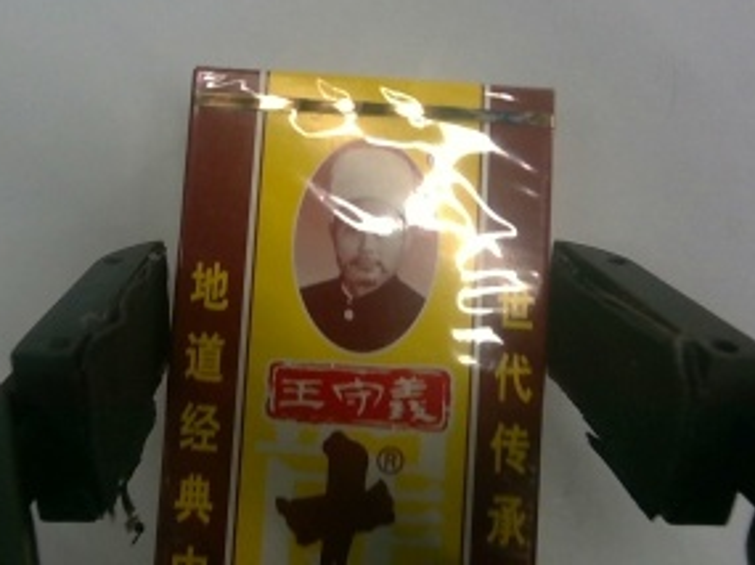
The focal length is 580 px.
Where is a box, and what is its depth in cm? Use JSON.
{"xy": [351, 441], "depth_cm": 7.8}
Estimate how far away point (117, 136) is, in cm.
11.8
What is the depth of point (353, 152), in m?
0.080
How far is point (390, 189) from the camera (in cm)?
8.0
